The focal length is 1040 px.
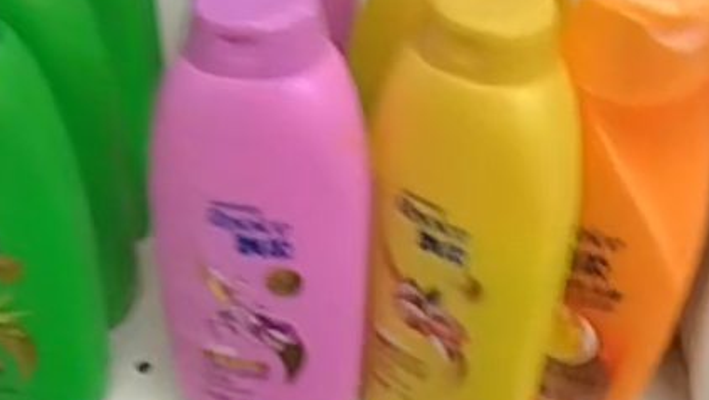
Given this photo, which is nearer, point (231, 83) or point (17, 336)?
point (231, 83)

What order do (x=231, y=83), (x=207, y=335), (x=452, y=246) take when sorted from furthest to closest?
(x=207, y=335), (x=452, y=246), (x=231, y=83)

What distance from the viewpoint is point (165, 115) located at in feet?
0.871

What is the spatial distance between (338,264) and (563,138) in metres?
0.072

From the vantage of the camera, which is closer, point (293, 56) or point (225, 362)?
point (293, 56)

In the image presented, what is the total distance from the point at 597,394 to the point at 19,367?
18.2 centimetres

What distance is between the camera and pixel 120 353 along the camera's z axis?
378 millimetres

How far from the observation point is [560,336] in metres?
0.320

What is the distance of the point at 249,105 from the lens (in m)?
0.256

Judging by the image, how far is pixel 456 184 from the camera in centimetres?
27.2

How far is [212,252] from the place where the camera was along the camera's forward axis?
0.286 meters

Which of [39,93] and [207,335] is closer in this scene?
[39,93]

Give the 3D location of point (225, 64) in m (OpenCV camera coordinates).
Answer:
(-0.031, -0.032, 0.248)

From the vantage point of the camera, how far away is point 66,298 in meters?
0.311

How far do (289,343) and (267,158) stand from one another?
0.224 feet

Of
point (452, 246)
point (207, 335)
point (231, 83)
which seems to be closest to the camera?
point (231, 83)

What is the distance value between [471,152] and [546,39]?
0.034m

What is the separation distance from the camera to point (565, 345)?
322mm

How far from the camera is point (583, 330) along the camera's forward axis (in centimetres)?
31.8

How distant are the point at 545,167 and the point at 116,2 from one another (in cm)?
15.2

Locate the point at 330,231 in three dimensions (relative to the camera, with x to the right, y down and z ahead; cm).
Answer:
(-0.7, 0.8, 28.1)

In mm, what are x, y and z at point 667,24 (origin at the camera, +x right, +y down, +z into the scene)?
(77, -43, 255)

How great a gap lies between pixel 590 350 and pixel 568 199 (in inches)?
2.62
